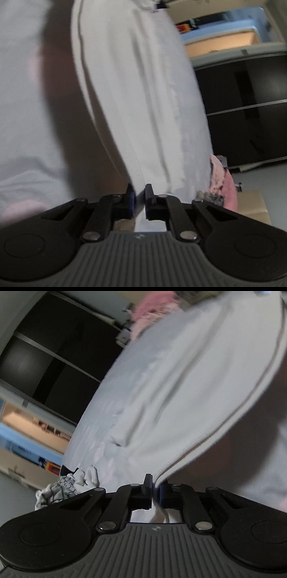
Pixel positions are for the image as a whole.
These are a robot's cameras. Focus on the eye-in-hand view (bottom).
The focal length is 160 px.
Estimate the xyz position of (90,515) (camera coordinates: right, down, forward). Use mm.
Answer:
(-26, 38, 69)

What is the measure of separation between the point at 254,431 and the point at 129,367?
0.85 m

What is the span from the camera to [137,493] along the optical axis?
0.334 ft

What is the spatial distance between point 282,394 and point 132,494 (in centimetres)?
19.1

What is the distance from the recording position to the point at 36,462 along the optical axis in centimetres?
353.2

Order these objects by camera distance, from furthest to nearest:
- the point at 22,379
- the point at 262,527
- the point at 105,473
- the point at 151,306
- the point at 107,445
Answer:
1. the point at 22,379
2. the point at 151,306
3. the point at 107,445
4. the point at 105,473
5. the point at 262,527

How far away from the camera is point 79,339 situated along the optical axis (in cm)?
216.1

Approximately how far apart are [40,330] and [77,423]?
1710 millimetres

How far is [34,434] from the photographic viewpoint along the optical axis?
324.7 cm

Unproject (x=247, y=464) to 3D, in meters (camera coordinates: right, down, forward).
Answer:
(0.110, 0.031, 0.149)

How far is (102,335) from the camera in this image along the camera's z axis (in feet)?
7.42

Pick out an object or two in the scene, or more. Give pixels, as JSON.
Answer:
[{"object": "white garment", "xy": [199, 390]}]

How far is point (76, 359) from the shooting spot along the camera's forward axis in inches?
87.99

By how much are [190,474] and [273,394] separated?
0.471 feet

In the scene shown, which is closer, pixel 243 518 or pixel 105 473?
pixel 243 518

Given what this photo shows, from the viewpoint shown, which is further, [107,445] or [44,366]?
[44,366]

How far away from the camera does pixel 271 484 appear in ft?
0.39

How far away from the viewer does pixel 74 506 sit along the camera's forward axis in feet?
0.26
